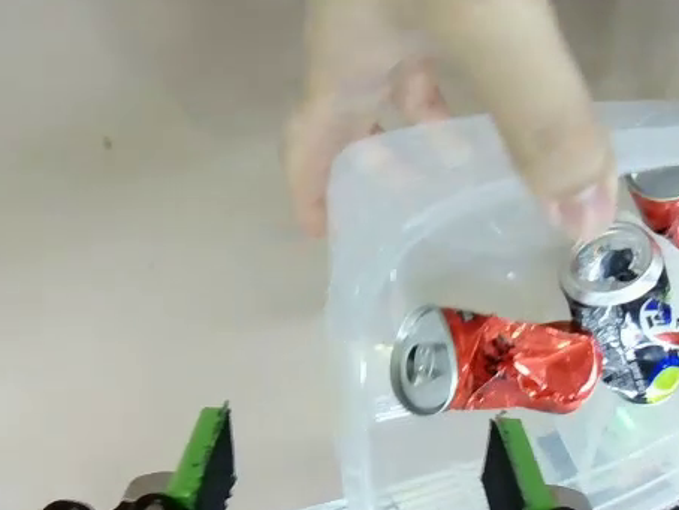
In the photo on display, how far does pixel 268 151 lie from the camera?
0.357 meters

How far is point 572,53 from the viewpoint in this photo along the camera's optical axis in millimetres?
374

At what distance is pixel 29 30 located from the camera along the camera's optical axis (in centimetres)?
27.7

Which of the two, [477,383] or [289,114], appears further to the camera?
[289,114]

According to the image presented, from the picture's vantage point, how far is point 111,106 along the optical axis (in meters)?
0.314

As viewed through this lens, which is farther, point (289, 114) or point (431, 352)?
point (289, 114)

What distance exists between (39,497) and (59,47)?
1.398 ft

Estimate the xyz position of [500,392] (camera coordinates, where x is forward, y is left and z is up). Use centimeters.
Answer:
(23.0, -7.2, -6.0)

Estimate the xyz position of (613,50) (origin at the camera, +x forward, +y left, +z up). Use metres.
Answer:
(0.380, -0.221, 0.170)

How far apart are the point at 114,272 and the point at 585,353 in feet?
1.016

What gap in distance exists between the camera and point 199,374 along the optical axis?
1.402 ft

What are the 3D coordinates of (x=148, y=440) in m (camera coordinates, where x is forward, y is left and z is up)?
(0.449, 0.172, -0.165)

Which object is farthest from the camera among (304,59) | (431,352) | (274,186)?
(274,186)

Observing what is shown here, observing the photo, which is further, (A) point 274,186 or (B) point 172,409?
(B) point 172,409

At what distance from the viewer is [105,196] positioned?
341 mm

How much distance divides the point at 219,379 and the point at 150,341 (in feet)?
0.224

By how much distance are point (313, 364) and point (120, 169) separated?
22.6 centimetres

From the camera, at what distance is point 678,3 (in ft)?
1.220

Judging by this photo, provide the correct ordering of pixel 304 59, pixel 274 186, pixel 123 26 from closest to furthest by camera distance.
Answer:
pixel 123 26, pixel 304 59, pixel 274 186

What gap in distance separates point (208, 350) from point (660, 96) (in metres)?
0.447

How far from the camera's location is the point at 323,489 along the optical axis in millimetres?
537

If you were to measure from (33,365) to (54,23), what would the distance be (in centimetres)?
26.4

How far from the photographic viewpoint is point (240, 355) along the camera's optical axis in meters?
0.428
